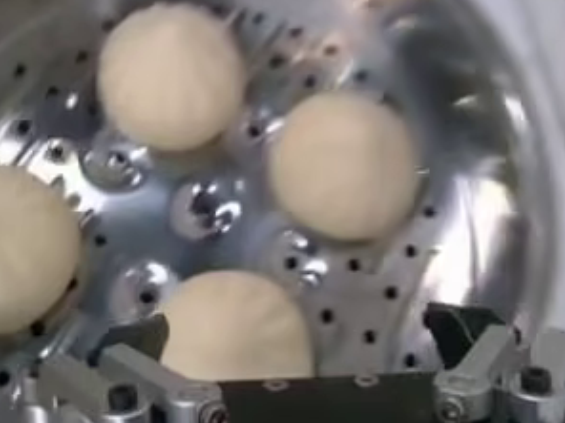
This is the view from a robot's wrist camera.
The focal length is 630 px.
From the viewpoint of this photo, the spot at pixel (457, 214) is thirty-two centimetres away.
In camera coordinates, the spot at pixel (184, 225) has a depth of thirty-one centimetres.
The spot at pixel (77, 263) is at a depth of thirty centimetres.
The depth of the spot at pixel (125, 275) is thirty centimetres.
From the lens, the spot at pixel (417, 322) is about thirty-one centimetres away.
The spot at pixel (417, 322) and the spot at pixel (184, 225) are twelve centimetres apart.
The depth of the spot at pixel (491, 105) is twenty-nine centimetres.
